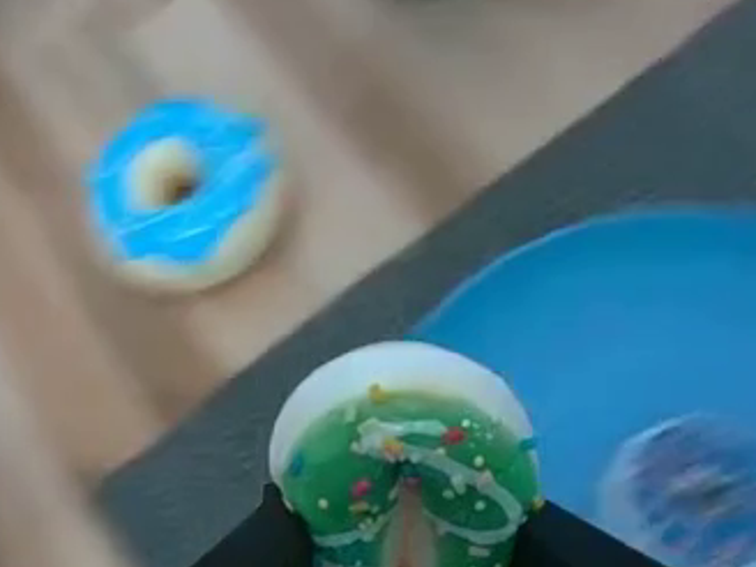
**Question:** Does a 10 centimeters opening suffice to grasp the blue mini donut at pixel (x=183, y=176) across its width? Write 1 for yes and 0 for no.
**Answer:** 1

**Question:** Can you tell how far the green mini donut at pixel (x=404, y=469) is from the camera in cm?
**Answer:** 9.3 centimeters.

